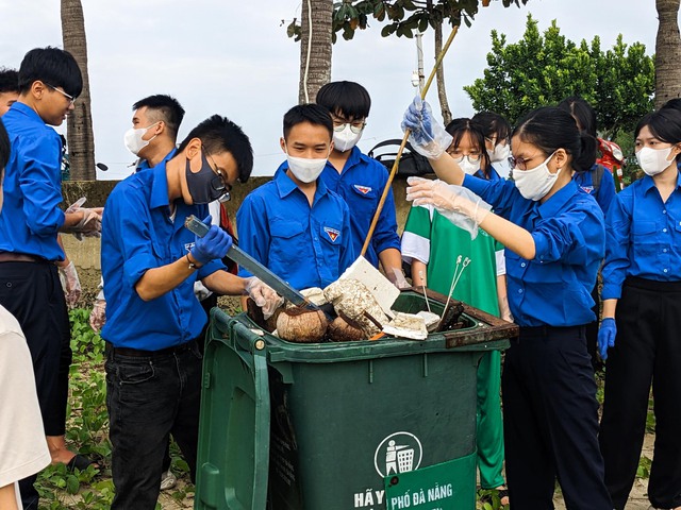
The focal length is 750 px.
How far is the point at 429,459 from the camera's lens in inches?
93.4

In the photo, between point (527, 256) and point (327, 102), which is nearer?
point (527, 256)

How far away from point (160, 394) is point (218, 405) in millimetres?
216

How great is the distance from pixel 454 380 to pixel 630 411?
5.27 ft

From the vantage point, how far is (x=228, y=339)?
8.31 ft

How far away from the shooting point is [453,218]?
8.83ft

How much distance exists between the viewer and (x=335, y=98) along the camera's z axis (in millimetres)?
3639

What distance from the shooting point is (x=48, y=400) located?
11.4 feet

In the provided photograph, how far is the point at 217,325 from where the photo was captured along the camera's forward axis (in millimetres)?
2602

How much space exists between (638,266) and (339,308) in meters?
1.82

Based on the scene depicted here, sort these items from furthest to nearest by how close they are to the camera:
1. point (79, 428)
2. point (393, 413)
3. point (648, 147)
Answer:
point (79, 428) → point (648, 147) → point (393, 413)

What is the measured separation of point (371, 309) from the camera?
7.92ft

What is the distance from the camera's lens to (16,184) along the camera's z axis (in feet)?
10.6

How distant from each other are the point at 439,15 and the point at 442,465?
888 cm

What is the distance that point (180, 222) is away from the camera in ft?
8.96

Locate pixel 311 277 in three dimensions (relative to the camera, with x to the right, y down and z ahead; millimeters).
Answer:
(-118, 92, 3002)

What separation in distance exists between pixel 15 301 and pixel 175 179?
1.14 metres

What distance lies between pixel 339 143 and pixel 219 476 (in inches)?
67.3

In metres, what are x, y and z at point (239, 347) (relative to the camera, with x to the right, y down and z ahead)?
(-0.32, 0.30, 2.38)

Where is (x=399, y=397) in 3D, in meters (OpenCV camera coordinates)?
(0.18, 0.44, 2.28)

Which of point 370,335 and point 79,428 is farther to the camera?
point 79,428

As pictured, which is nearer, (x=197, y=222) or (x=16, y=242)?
(x=197, y=222)

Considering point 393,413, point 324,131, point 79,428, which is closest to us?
point 393,413
